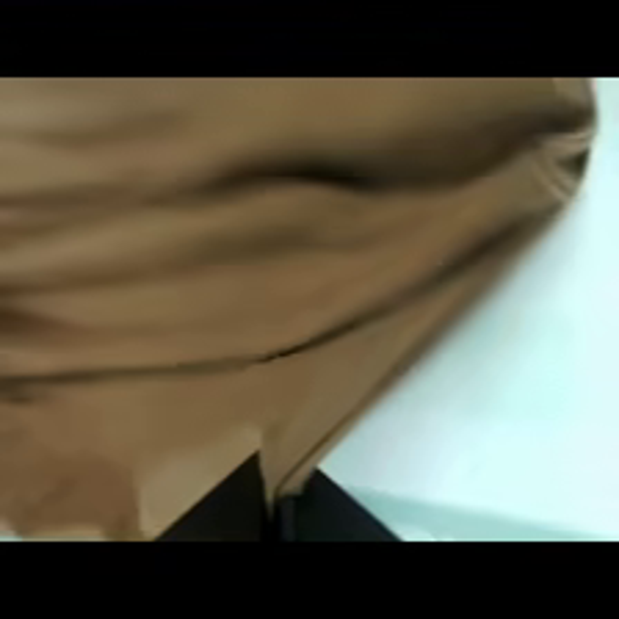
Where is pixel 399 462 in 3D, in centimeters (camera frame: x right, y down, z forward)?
(5.8, 5.3, 28.0)

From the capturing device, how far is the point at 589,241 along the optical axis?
20.6cm

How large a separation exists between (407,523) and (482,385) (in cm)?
8.2

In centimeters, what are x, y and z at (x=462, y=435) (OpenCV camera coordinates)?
(7.9, 3.7, 25.8)

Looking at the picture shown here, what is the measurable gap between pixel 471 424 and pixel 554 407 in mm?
33

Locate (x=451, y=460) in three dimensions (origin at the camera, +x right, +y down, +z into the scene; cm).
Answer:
(7.6, 4.9, 26.5)

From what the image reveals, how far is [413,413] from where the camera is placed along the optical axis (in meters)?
0.266

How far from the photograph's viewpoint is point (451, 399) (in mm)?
254

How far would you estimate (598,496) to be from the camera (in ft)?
0.779

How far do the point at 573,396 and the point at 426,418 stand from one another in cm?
5.8

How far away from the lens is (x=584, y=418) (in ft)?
0.751

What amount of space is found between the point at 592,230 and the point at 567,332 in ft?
0.119

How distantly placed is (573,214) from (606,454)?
89mm

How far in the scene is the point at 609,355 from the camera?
8.51 inches

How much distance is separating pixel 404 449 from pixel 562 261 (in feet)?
0.342

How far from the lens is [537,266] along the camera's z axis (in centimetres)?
21.7

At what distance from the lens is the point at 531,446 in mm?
243

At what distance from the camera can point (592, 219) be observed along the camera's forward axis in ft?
0.668
